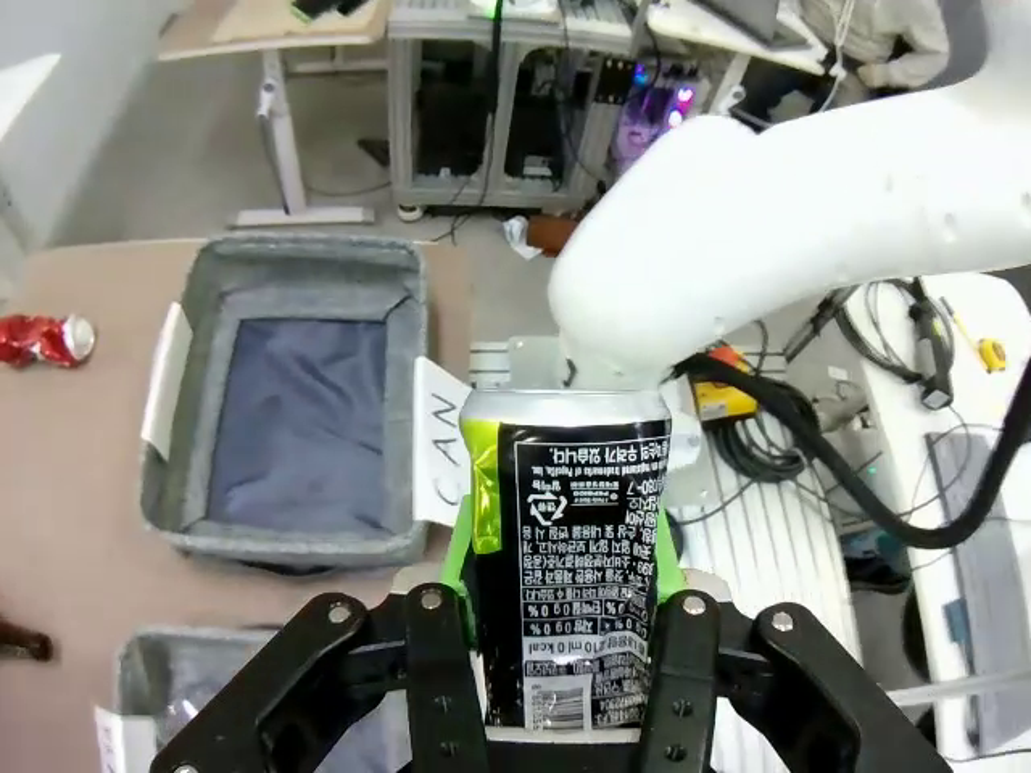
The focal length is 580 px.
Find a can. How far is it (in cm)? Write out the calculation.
Position in the image: (567, 462)
Opposite edges: (472, 560), (654, 560)
Size in the image = 654 - 472 = 182 px
Real size ≈ 4.0 cm
Distance = focal length * real size / size in the image = 580 * 4.0 / 182 = 12.7 cm
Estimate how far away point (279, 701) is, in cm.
8.5
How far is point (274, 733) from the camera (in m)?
0.08
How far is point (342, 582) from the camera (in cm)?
47.2
